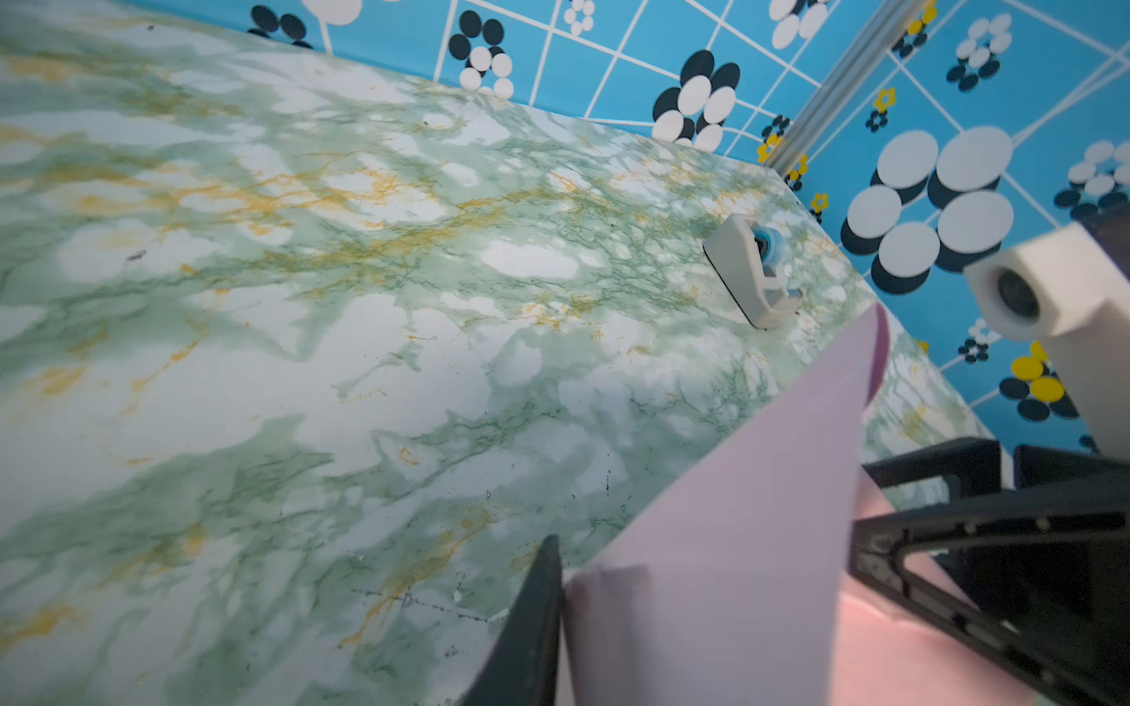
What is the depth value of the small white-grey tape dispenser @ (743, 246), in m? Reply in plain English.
From the lens, the small white-grey tape dispenser @ (743, 246) is about 0.415 m away.
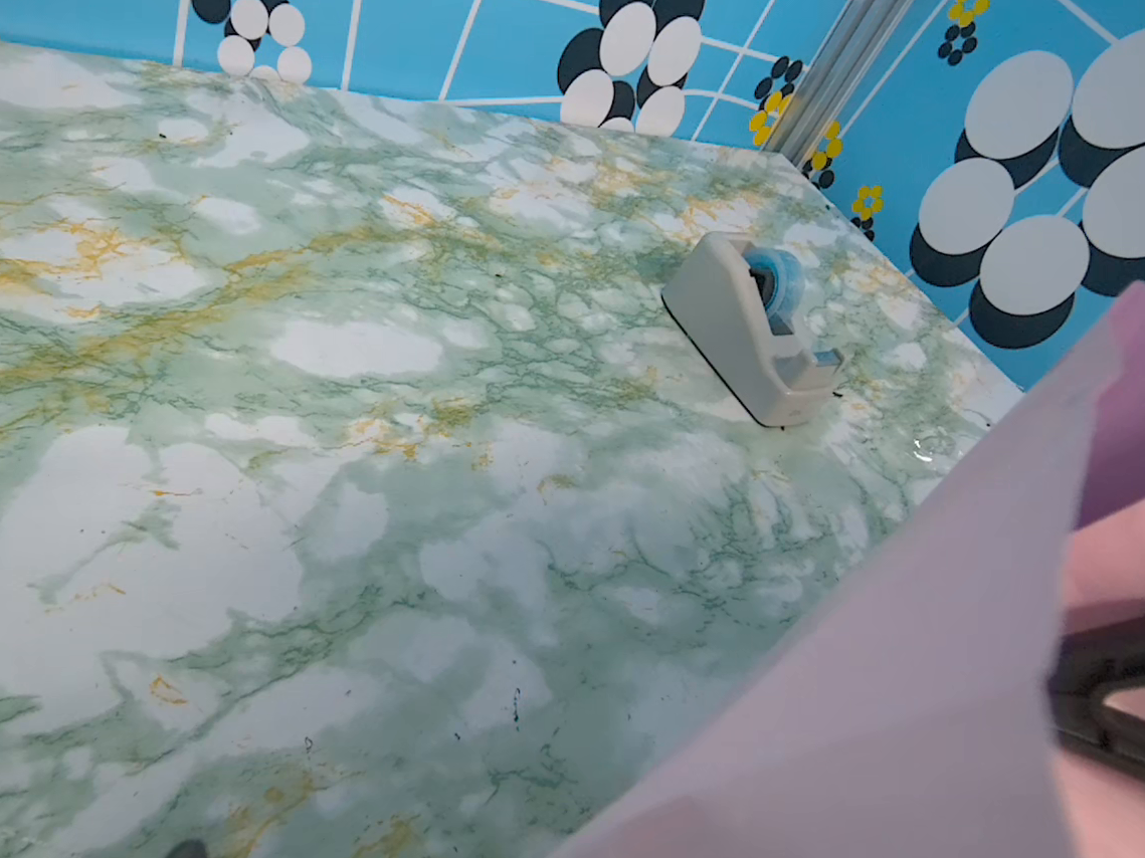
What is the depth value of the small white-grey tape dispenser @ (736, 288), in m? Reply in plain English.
From the lens, the small white-grey tape dispenser @ (736, 288) is about 0.401 m away.
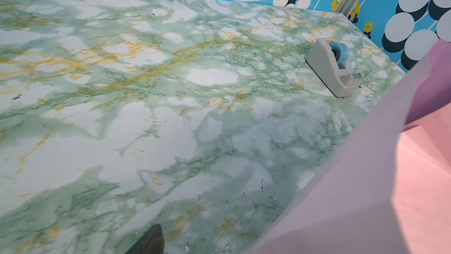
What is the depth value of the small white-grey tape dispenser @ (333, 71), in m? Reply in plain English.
From the lens, the small white-grey tape dispenser @ (333, 71) is about 0.391 m away.
